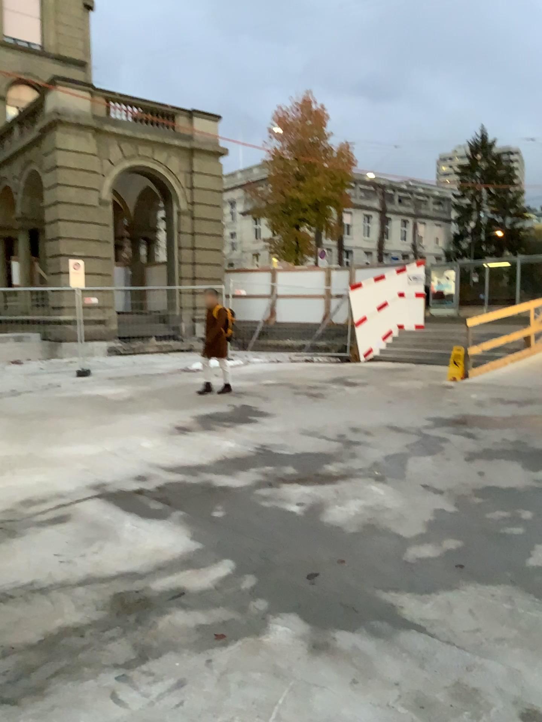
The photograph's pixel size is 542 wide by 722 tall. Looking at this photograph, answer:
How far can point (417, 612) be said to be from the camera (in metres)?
2.85

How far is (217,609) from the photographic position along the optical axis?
2943 millimetres

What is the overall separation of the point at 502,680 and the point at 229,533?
1.98 m

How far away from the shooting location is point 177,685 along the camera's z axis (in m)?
2.39

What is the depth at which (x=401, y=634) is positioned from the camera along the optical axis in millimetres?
2672

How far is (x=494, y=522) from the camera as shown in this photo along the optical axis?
13.1ft

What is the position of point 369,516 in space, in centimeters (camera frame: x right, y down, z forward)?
(69, 113, 417)

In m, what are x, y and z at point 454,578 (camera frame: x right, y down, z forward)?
(0.98, 1.20, 3.19)

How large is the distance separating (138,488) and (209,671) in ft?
8.61

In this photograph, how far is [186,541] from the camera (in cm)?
381

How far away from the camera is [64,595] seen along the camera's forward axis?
10.3ft

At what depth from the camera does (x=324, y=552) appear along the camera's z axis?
11.7 feet

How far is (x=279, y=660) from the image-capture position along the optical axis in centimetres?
253

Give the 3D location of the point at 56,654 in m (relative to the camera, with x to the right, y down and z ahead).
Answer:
(-0.93, 1.32, 2.62)
